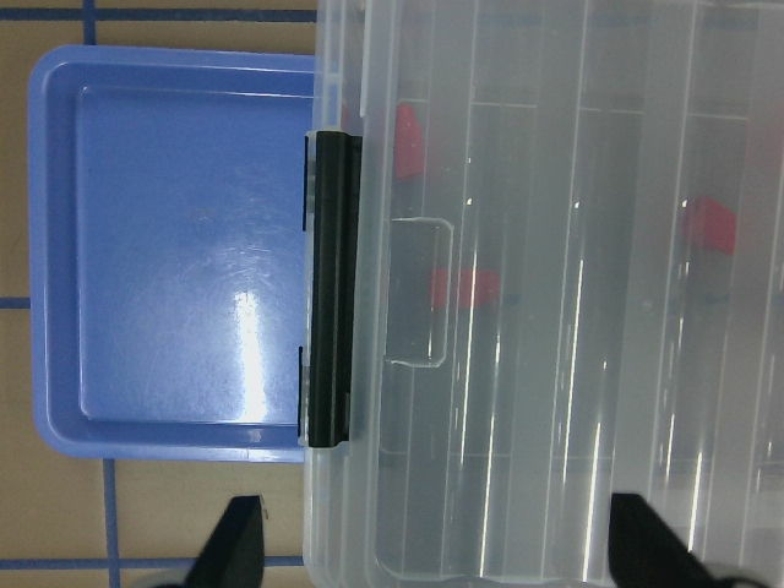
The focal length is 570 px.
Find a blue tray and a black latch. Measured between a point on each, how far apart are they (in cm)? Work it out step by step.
Blue tray: pixel (167, 153), depth ≈ 47.7 cm
Black latch: pixel (338, 150), depth ≈ 31.2 cm
Offset across the image ≈ 16.6 cm
Depth offset = 47.7 − 31.2 = 16.5 cm
Total distance = √(offset across the image² + depth offset²) = √(16.6² + 16.5²) = 23.4 cm
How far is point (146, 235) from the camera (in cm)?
48.2
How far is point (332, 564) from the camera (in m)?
0.337
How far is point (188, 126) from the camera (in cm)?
47.6
